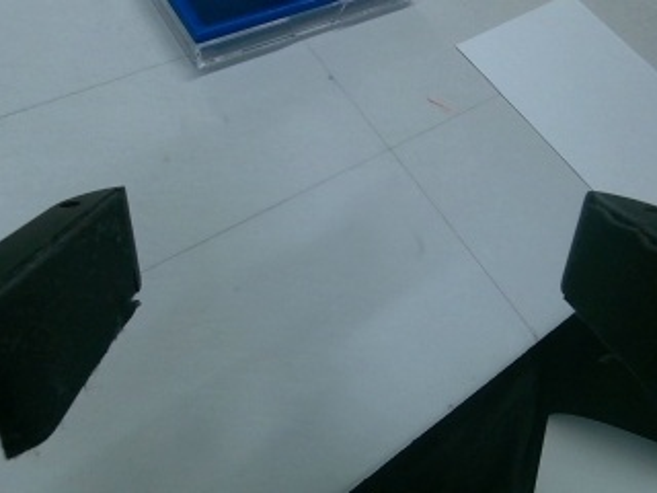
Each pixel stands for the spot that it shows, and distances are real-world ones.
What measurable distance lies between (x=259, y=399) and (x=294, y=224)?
0.07m

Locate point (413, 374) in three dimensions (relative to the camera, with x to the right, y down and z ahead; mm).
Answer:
(33, 50, 172)

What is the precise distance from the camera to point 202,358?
0.529 ft

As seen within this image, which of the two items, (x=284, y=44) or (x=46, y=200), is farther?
(x=284, y=44)

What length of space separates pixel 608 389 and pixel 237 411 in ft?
0.49

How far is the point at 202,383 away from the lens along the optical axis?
0.518ft

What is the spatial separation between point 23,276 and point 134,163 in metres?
0.14

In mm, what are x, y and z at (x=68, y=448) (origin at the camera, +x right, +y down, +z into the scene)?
(-85, 66, 142)

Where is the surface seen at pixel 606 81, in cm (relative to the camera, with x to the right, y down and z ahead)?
(16.2, -9.6, 26.0)

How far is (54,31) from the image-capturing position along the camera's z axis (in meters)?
0.21

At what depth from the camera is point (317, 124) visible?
0.21 meters

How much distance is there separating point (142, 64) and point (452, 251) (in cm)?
16.9

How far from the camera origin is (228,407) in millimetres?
156

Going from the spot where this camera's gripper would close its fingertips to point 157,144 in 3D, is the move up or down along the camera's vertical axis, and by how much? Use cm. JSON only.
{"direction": "up", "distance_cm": 4.0}

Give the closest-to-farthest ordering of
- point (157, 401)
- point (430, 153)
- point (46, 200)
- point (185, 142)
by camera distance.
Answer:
1. point (157, 401)
2. point (46, 200)
3. point (185, 142)
4. point (430, 153)

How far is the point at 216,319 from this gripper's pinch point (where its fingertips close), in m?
0.08

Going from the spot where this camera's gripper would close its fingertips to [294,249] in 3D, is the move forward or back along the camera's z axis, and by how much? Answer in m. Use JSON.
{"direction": "forward", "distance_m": 0.077}

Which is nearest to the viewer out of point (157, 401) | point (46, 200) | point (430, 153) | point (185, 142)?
point (157, 401)

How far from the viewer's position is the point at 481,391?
0.17 m

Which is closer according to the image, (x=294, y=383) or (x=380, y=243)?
(x=294, y=383)

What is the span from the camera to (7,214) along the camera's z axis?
17.0 centimetres

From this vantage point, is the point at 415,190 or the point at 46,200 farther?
the point at 415,190

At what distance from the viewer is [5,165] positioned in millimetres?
178

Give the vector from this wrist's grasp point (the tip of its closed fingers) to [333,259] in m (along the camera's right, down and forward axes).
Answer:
(-0.001, 0.010, 0.078)

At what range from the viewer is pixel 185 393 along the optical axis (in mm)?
155

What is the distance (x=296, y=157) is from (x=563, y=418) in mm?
155

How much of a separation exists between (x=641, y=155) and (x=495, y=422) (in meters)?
0.17
